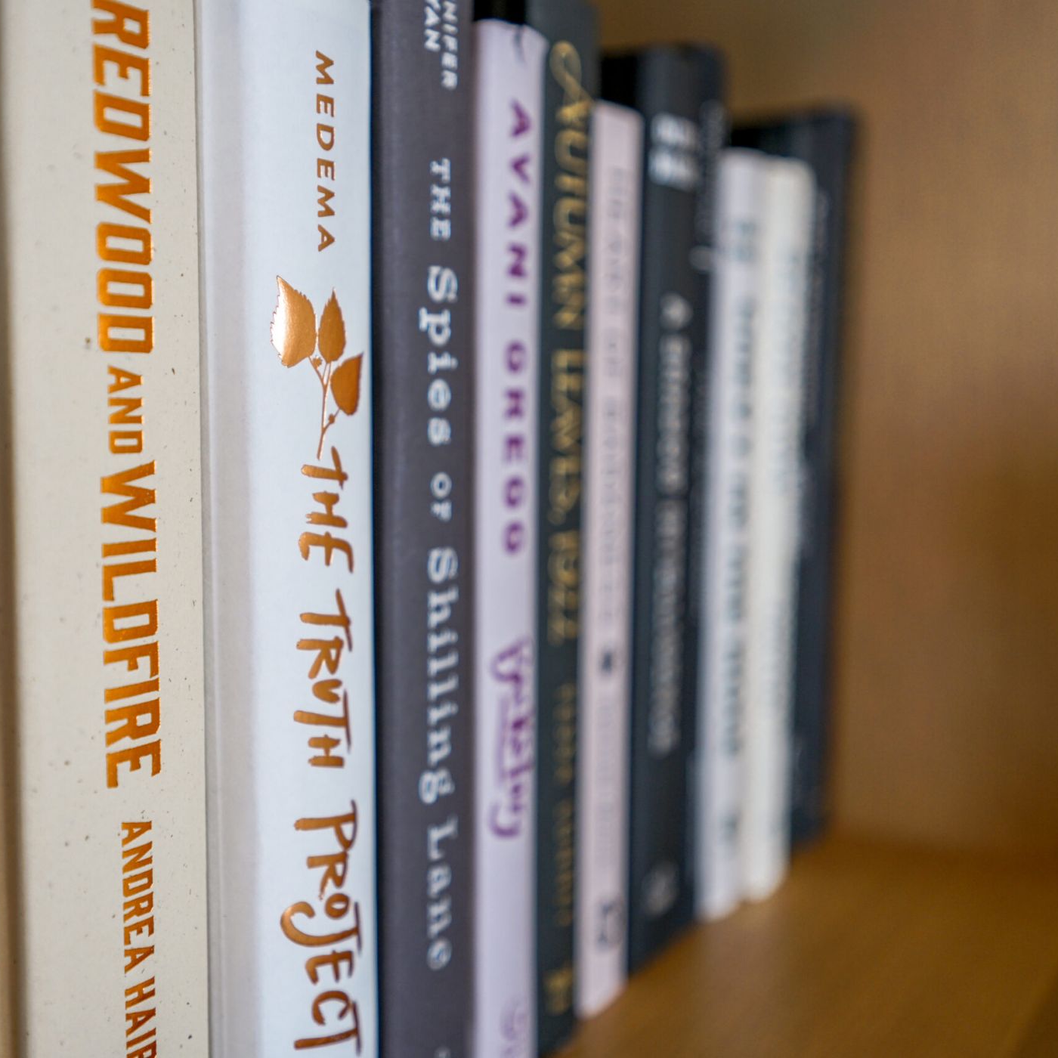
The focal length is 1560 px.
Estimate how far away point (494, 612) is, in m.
0.304
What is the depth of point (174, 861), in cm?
26.3
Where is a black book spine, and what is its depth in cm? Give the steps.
Position in the image: (666, 468)
Endpoints: (635, 969), (678, 47)
Span in the image = √((678 - 635)² + (969 - 47)²) = 923 px
True span ≈ 21.7 cm
Distance from the camera = focal length × true span / span in the image = 1560 × 21.7 / 923 = 36.7 cm
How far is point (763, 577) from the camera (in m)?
0.409
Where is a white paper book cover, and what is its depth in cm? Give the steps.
Position in the image: (607, 552)
Endpoints: (588, 1016), (619, 107)
Span in the image = √((619 - 588)² + (1016 - 107)²) = 910 px
True span ≈ 20.2 cm
Distance from the camera = focal length × true span / span in the image = 1560 × 20.2 / 910 = 34.6 cm
